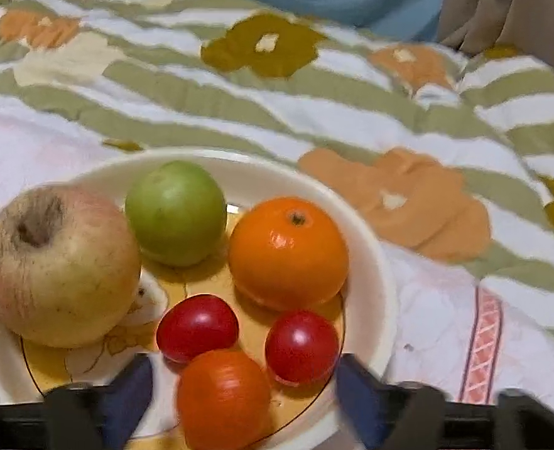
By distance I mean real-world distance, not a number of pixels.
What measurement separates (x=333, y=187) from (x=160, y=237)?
0.418 meters

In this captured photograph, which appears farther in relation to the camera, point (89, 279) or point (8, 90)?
point (8, 90)

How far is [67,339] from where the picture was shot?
0.171 m

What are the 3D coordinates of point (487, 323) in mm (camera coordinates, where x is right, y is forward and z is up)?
(118, 238, -53)

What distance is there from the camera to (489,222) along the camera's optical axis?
583mm

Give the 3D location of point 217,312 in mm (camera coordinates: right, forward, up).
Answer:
(-25, 193, -36)

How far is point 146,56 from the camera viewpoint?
879mm

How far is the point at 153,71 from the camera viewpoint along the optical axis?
2.667ft

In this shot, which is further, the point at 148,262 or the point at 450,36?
the point at 450,36

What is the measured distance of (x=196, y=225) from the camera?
0.225 metres

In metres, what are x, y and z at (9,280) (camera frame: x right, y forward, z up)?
(-0.102, 0.158, -0.020)

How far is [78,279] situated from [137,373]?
2.60 inches

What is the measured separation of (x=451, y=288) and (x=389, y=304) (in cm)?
7.7

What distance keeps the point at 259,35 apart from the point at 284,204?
798 millimetres

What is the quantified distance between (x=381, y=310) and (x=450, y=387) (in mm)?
57

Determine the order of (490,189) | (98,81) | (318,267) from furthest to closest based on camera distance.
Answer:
1. (98,81)
2. (490,189)
3. (318,267)

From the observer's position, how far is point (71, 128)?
2.366ft

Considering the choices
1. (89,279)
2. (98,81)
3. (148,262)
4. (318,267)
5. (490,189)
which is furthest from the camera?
(98,81)

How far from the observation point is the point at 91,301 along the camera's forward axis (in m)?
0.168

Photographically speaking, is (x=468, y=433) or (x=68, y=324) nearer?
(x=468, y=433)

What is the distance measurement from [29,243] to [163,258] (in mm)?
76

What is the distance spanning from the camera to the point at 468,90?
95.4 centimetres

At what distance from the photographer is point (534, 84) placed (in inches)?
33.27
